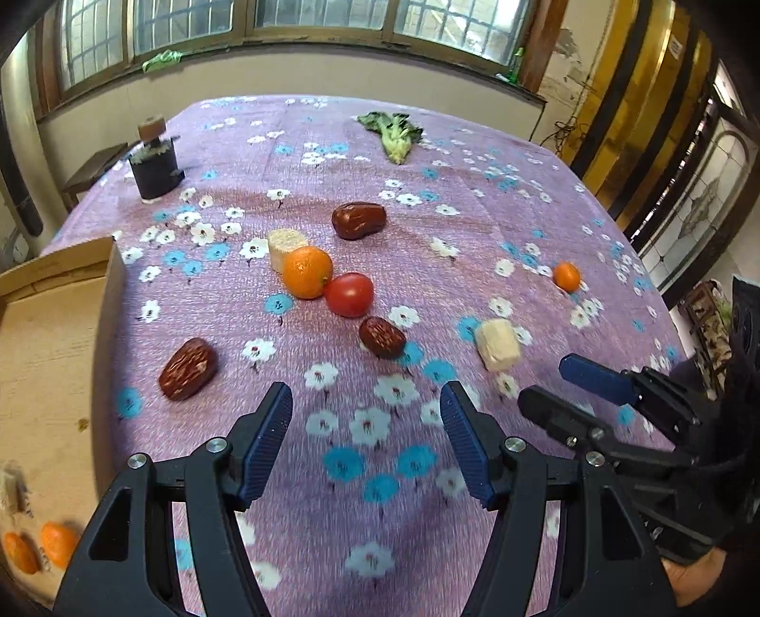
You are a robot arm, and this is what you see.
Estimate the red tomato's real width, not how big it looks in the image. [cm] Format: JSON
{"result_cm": 3.4}
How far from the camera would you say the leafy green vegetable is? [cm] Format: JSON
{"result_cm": 36.9}
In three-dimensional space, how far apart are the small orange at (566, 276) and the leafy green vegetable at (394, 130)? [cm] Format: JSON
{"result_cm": 30.6}
